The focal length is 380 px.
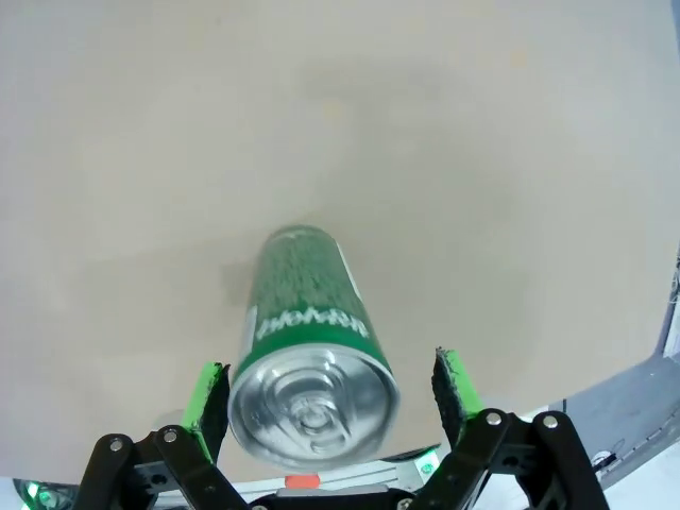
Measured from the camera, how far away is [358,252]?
0.770 feet

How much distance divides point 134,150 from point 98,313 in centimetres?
11.6

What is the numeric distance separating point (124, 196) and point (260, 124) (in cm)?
9.3

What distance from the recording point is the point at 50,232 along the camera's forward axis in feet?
0.668

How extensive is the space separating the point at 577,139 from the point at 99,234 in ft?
1.080

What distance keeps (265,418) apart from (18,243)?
0.232 metres

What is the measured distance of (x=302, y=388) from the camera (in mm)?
105

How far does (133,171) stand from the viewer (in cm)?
20.0

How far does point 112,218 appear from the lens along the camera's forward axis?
0.208 metres

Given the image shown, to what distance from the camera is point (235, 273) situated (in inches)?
9.05

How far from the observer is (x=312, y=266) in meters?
0.157

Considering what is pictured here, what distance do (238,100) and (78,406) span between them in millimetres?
272

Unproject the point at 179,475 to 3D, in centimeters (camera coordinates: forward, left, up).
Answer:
(7.4, 3.7, -5.0)

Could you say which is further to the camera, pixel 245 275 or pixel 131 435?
pixel 131 435

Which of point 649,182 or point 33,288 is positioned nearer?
point 33,288

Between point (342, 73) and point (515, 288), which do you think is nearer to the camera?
point (342, 73)

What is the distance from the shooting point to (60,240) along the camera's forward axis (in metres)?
0.207

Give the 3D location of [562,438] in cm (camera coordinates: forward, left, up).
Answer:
(8.3, -6.0, -4.7)

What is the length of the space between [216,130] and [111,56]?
0.084 metres

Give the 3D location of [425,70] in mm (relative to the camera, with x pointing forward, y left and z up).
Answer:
(201, -51, 113)

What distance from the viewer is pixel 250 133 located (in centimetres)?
20.3
